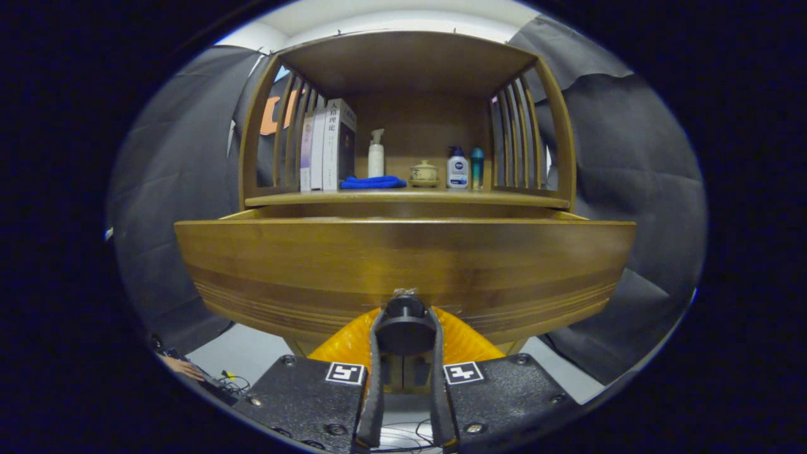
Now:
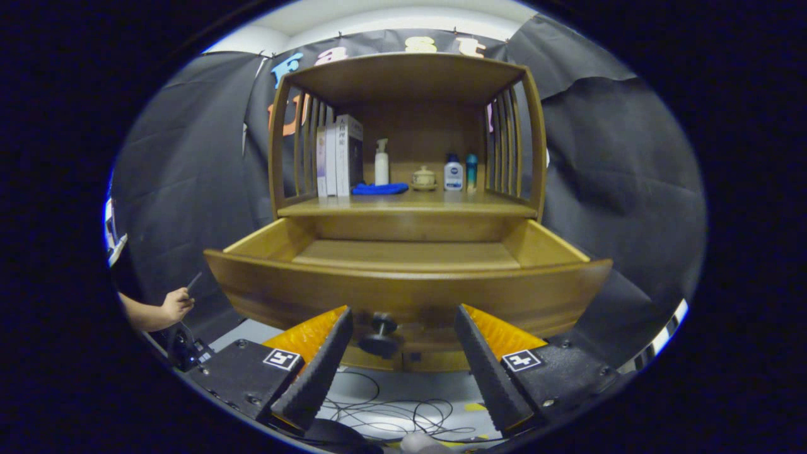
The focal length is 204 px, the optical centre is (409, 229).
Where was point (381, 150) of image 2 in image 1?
[376, 141]
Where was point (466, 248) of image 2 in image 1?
hidden
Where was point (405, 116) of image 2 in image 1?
[406, 110]
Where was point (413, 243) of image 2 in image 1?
hidden
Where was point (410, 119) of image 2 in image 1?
[411, 114]
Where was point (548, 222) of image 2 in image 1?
hidden
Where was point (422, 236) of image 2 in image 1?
hidden
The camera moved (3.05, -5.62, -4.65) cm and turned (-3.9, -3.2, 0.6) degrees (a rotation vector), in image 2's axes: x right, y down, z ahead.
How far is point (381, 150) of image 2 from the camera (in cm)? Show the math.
In image 1: (376, 141)
Lens distortion: too large to triangulate
Depth by eye ≈ 61.0 cm
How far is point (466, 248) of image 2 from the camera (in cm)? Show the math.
In image 1: hidden, so can't triangulate
Depth by eye ≈ 44.7 cm
